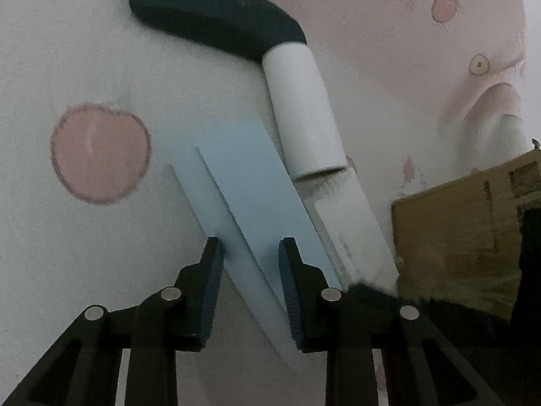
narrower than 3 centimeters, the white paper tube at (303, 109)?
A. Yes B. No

B. No

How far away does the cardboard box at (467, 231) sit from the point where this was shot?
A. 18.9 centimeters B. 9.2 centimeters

A. 18.9 centimeters

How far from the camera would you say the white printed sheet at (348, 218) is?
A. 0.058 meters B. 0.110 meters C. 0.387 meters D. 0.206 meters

D. 0.206 meters

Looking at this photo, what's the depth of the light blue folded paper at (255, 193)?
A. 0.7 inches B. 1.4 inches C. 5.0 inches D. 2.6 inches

C. 5.0 inches

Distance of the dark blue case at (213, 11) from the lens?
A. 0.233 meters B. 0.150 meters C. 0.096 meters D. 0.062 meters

B. 0.150 meters

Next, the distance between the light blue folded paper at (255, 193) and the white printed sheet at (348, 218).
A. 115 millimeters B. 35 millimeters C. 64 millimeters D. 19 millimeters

A. 115 millimeters

